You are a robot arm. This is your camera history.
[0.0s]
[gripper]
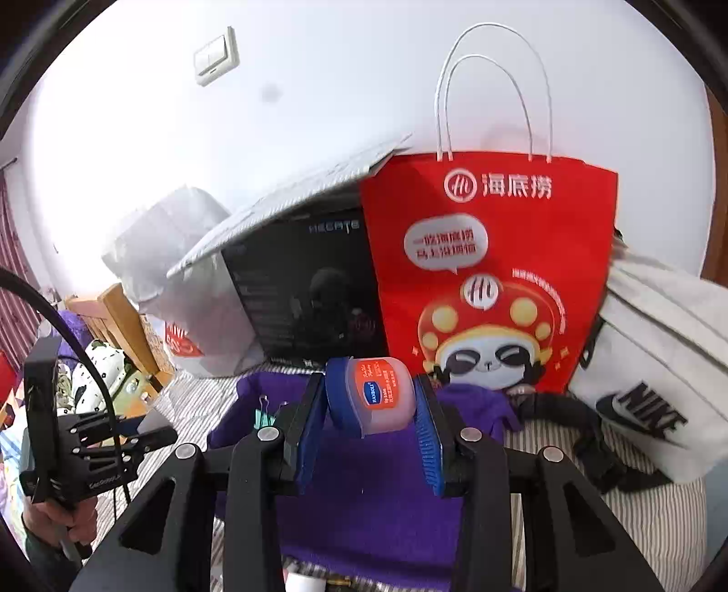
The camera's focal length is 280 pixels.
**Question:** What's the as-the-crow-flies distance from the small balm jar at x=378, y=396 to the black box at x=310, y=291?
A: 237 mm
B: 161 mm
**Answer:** A: 237 mm

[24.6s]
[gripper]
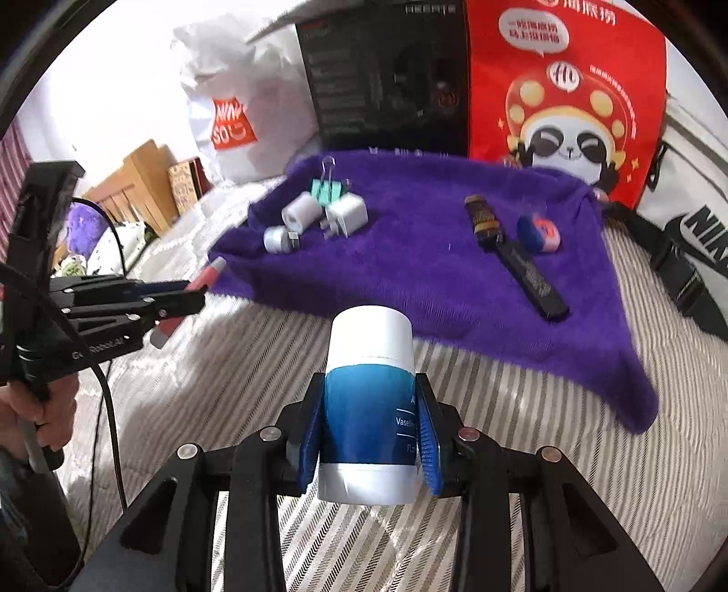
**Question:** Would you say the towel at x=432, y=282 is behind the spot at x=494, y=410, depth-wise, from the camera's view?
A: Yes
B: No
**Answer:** A: Yes

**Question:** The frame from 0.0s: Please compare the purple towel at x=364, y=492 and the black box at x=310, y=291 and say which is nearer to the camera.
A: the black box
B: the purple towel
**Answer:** B: the purple towel

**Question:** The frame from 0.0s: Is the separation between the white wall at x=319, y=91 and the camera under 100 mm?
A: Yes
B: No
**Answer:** B: No

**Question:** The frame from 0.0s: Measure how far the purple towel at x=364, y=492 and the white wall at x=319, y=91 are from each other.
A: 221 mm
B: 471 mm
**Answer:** B: 471 mm

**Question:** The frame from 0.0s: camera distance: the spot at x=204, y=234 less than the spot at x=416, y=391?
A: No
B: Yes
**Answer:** A: No

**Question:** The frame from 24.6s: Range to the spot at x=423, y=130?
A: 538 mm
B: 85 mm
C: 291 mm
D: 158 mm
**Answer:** C: 291 mm

